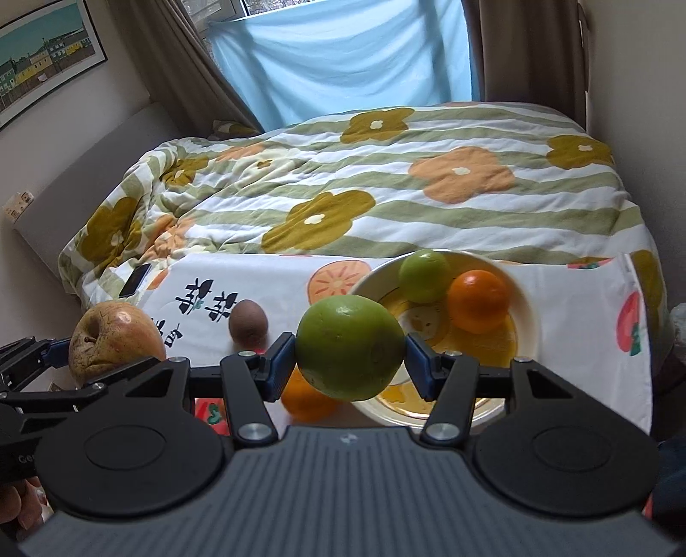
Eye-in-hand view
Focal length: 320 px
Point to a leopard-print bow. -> not in this picture
100 millimetres: is the point at (144, 337) farther than that from the camera? Write 1 for yes and 0 for no. -> 1
Where in the image can you see the cream bowl? -> (530, 309)
Find how much deeper the flowered quilt @ (386, 193) is than the point at (483, 222) in this image. No need to be exact. Say it as you would aloud. -> one hundred forty-eight millimetres
What's the distance to the green apple @ (350, 346) from the camera position? No need to be exact. Say it as you would aloud. -> one hundred nineteen millimetres
